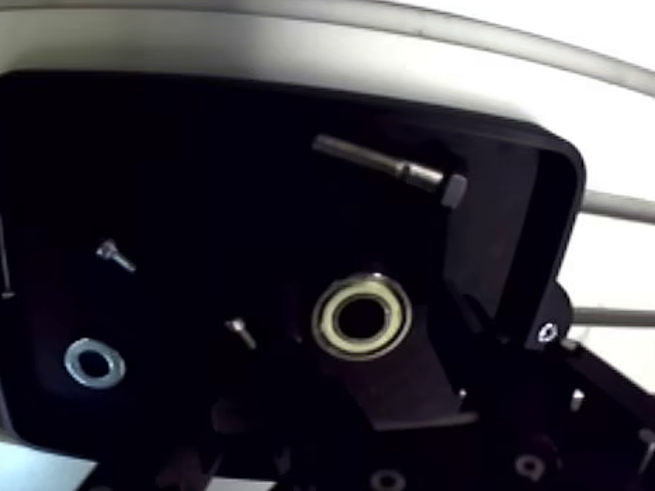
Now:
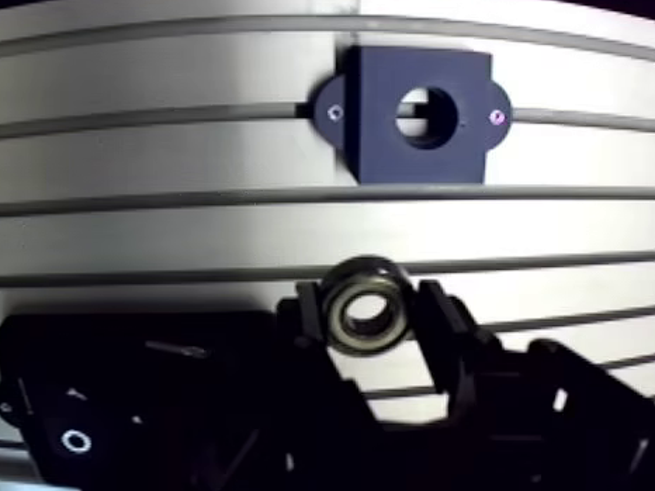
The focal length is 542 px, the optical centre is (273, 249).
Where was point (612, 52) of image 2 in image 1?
out of view
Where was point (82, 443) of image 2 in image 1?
[103, 369]
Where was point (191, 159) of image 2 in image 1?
out of view
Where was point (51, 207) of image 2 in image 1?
out of view
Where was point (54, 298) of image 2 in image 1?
[112, 34]
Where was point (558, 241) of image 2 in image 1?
out of view
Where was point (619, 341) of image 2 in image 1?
out of view
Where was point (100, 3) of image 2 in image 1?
out of view
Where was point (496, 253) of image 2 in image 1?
out of view
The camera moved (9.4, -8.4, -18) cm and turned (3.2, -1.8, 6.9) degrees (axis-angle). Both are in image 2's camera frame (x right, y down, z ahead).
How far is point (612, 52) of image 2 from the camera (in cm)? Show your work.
Match in image 1: out of view, so can't triangulate
Depth: about 28.6 cm
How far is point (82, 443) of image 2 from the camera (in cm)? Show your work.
Match in image 1: (103, 369)
Lens distortion: too large to triangulate
Depth: about 37.3 cm
